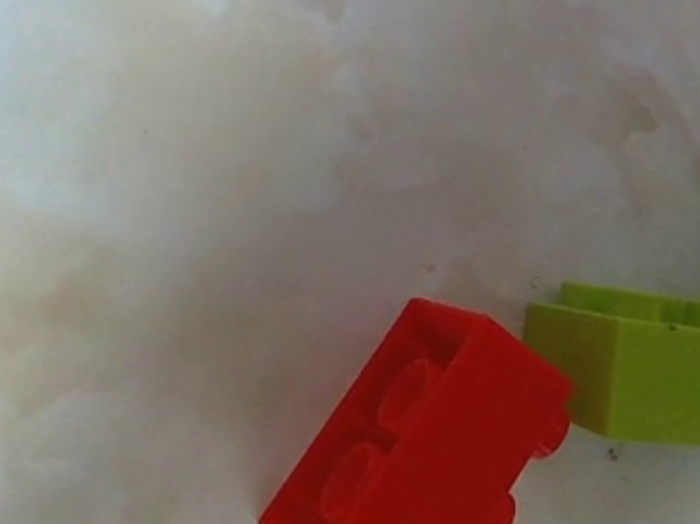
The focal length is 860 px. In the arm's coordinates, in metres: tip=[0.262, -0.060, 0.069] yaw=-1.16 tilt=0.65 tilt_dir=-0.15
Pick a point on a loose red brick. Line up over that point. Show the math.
Loose red brick: at (411, 451)
Going straight down, the gripper lands at: (286, 389)
Offset right in the image ~ 0.012 m
Offset up in the image ~ -0.005 m
Image right, in the arm's axes = (cos(yaw), sin(yaw)) = (cos(-1.16), sin(-1.16)) = (0.399, -0.917)
Image up, in the arm's axes = (-sin(yaw), cos(yaw)) = (0.917, 0.399)
Move = offset right * image right + offset up * image up = 0.012 * (0.399, -0.917) + (-0.005) * (0.917, 0.399) = (0.000, -0.013) m
New position = tip + move = (0.262, -0.060) + (0.000, -0.013) = (0.262, -0.073) m
Length of the move = sqrt(0.000**2 + (-0.013)**2) = 0.013 m
Lined up already (within 0.02 m)? 0.013 < 0.02, so yes
